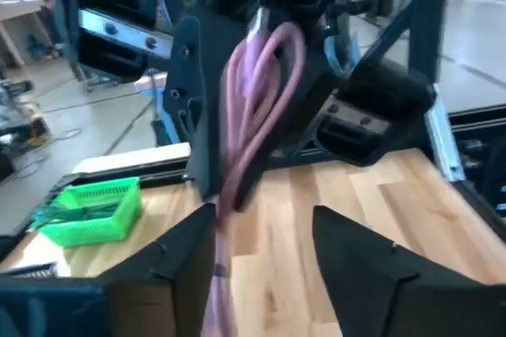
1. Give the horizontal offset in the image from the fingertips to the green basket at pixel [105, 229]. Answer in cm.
Left by 22 centimeters.
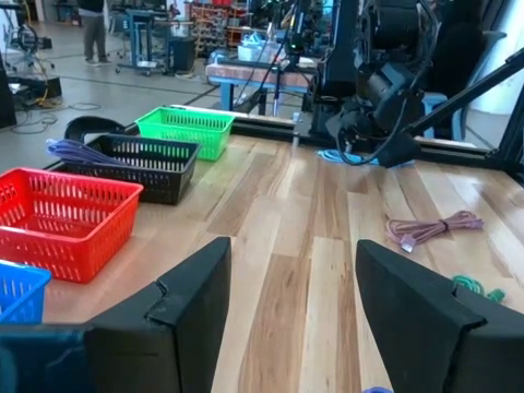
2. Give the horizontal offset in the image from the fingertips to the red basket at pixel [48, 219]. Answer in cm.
Left by 26 centimeters.
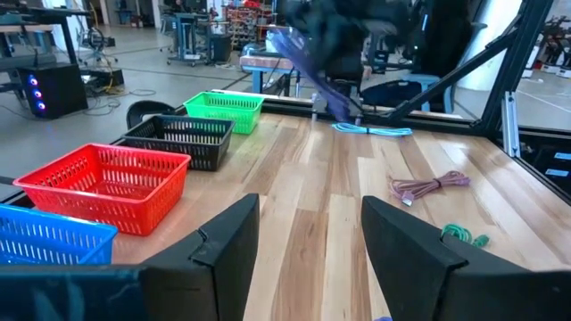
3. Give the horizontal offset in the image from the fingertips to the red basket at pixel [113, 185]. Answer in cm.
Left by 25 centimeters.
